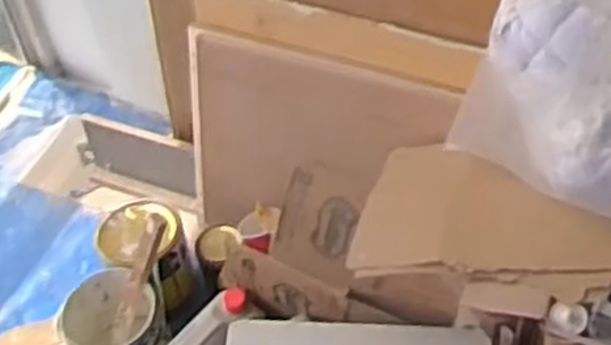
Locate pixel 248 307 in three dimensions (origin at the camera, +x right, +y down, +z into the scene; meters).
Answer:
(-0.098, 0.234, 1.642)

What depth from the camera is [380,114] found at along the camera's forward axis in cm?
170.4

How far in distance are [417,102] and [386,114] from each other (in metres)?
0.063

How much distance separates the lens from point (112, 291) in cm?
175.5

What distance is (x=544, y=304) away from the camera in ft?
4.174

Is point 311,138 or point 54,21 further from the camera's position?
point 54,21

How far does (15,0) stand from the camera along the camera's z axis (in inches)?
85.80

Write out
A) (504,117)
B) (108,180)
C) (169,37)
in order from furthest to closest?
(108,180) > (169,37) > (504,117)

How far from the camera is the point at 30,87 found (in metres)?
2.272

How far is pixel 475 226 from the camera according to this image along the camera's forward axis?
142.6 cm

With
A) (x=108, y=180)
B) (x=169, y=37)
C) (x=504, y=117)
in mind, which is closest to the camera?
(x=504, y=117)

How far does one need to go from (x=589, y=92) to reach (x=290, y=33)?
66.7 cm

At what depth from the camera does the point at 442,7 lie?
152.5 centimetres

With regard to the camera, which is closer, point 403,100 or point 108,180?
point 403,100

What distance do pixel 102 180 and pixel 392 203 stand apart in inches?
33.08

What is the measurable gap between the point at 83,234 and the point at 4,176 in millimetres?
292

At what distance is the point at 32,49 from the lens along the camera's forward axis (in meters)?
2.244

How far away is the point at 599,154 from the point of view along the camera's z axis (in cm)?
112.0

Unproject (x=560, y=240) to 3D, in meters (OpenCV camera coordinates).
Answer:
(0.365, 0.097, 1.333)

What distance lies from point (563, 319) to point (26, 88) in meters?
1.497

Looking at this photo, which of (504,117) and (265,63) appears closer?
(504,117)

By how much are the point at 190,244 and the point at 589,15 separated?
0.937m

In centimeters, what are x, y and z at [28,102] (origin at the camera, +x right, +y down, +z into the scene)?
(-65.3, -16.5, 221.4)
